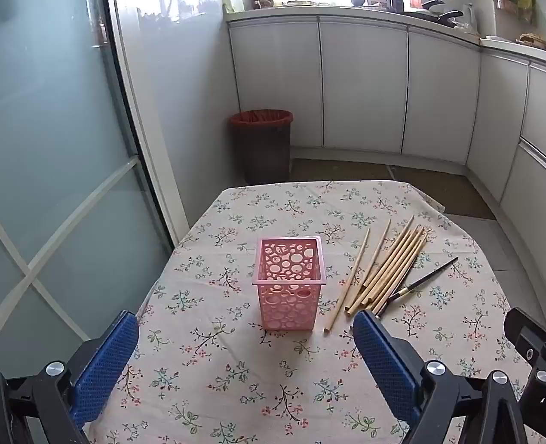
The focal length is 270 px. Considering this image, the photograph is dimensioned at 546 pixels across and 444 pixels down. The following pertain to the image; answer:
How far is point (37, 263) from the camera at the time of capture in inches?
7.39

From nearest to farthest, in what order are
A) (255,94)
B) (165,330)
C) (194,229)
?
(165,330) → (194,229) → (255,94)

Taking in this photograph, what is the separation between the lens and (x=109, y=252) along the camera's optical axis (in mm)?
326

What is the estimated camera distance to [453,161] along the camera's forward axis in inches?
45.03

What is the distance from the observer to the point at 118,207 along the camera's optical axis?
347mm

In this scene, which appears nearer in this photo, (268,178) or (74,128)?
(74,128)

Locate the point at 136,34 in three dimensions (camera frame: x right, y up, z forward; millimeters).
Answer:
(-209, 311, 309)

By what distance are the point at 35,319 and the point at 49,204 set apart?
12.8cm

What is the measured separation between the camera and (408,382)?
0.061 metres

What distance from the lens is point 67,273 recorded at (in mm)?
236

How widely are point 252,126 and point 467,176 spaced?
45.69 inches

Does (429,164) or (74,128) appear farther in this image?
(429,164)

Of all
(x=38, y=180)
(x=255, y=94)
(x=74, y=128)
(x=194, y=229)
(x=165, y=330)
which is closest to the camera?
(x=38, y=180)

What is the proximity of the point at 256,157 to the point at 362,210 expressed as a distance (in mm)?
635

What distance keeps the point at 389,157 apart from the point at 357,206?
0.872m

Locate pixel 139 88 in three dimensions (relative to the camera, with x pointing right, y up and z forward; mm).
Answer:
(-206, 217, 346)

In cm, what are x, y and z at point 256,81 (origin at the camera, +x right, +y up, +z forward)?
(-6.3, 65.2, 111.5)

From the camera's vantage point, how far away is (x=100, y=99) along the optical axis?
287 mm

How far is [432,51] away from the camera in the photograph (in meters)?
0.850

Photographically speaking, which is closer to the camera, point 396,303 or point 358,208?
point 396,303

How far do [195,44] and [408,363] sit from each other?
0.960 m

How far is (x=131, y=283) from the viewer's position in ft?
1.247

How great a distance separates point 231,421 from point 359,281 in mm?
267
